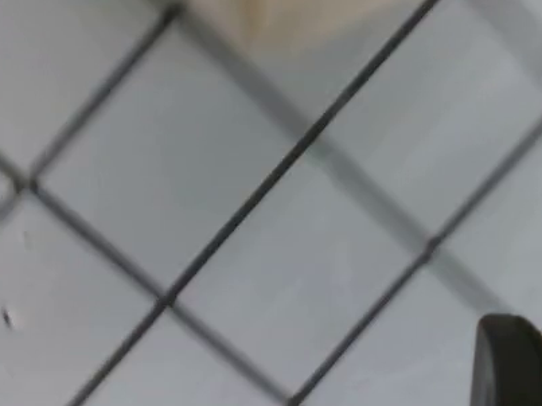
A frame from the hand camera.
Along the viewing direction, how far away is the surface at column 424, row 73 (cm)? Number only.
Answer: 20.3
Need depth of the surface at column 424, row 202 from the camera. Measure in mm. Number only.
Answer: 211
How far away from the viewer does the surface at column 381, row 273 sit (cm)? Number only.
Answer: 21.4
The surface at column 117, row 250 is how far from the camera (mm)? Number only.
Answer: 209
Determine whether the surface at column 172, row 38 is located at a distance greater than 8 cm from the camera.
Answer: yes
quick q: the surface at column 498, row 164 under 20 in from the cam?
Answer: yes
